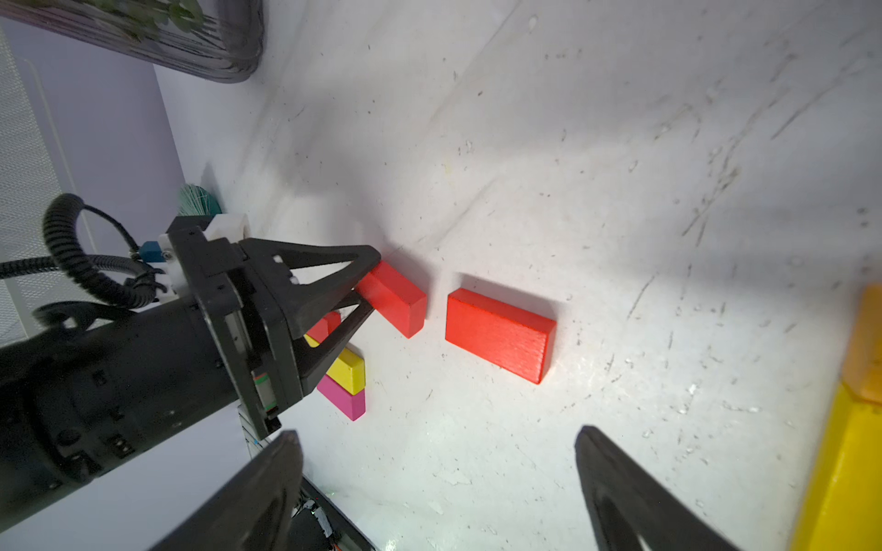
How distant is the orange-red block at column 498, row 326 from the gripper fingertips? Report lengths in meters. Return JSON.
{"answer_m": 0.076}

